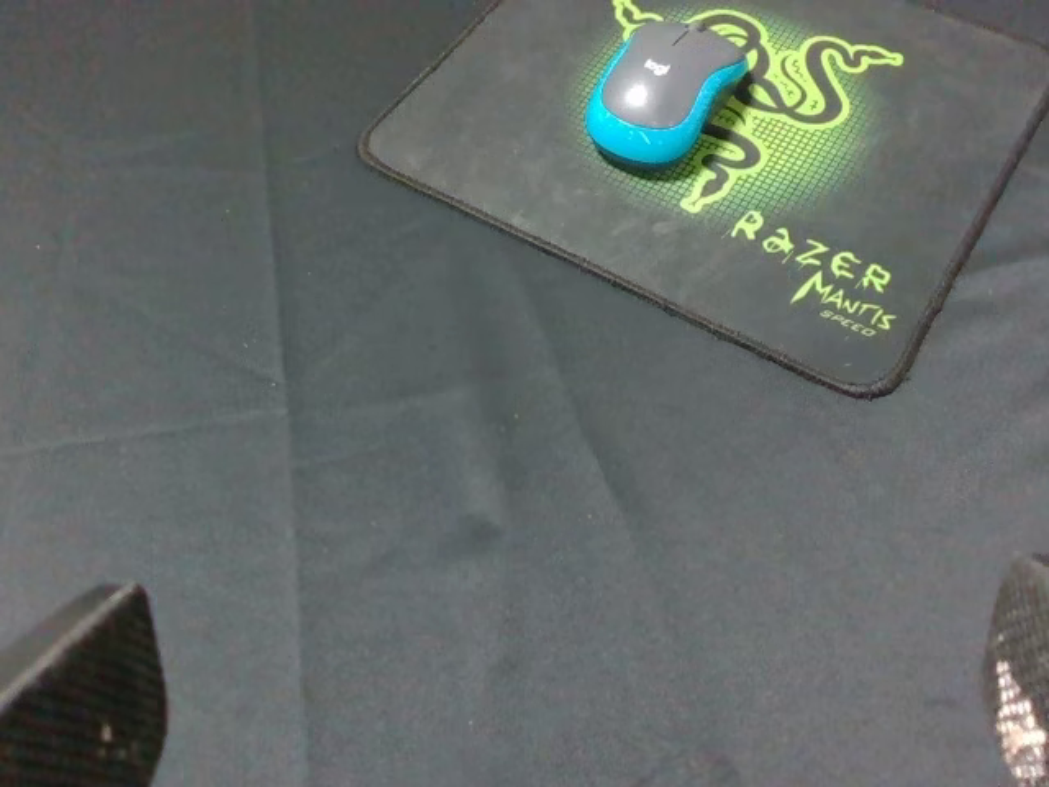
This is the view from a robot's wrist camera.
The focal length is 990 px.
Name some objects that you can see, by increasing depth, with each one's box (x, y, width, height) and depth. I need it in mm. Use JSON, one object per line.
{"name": "blue computer mouse", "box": [585, 21, 162, 146], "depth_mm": 442}
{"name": "black mouse pad", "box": [361, 0, 688, 397], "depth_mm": 449}

